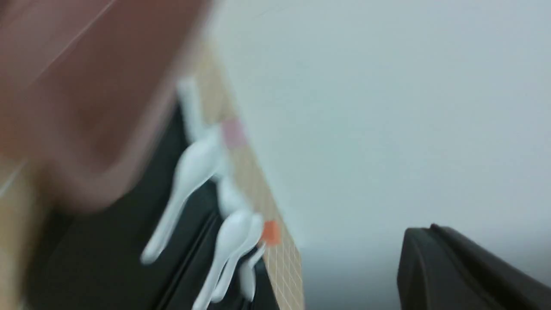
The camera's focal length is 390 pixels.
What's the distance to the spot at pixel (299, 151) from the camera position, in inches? Approximately 29 in.
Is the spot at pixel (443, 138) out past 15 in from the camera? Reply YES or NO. YES
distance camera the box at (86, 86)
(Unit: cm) I'd say 26 cm.
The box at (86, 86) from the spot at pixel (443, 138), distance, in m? It comes to 0.62 m.
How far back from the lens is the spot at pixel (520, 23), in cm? Estimated at 58 cm.
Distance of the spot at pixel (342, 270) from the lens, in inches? Roughly 38 in.
